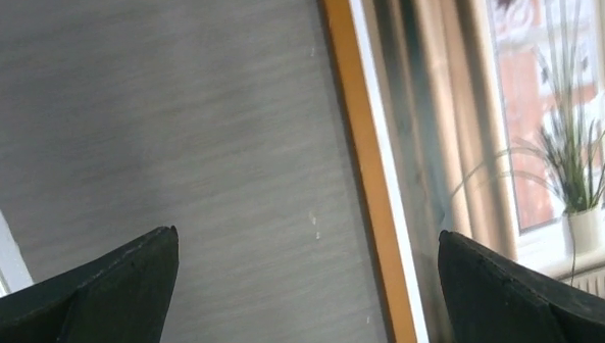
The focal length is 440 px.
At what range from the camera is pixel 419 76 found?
389 mm

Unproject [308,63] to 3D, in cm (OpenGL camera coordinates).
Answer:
(0.6, 9.1, -37.6)

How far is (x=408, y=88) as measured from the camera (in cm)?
39.1

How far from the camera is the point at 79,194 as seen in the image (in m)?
0.368

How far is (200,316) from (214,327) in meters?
0.017

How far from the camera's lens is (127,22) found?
350 mm

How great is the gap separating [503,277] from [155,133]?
32.4 centimetres

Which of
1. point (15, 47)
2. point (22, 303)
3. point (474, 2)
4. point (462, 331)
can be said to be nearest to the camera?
point (22, 303)

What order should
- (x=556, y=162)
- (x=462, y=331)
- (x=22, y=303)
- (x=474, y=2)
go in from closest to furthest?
(x=22, y=303)
(x=462, y=331)
(x=474, y=2)
(x=556, y=162)

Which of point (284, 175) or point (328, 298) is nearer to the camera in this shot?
point (284, 175)

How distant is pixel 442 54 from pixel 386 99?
0.063 meters

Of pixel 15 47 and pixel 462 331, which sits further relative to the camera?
pixel 15 47

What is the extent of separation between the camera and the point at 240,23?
1.188 feet

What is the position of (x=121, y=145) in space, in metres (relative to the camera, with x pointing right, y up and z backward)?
(-0.148, 0.021, -0.366)

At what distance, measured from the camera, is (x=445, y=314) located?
1.429ft

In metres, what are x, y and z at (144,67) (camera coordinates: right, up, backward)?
(-0.126, 0.083, -0.358)

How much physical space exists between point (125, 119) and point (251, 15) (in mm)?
133

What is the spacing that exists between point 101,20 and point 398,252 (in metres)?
0.317

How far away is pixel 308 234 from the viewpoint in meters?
0.403

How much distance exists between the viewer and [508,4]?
1.269 ft

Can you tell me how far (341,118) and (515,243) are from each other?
0.219 m

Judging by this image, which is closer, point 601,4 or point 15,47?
point 15,47

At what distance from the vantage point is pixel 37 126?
0.354 metres
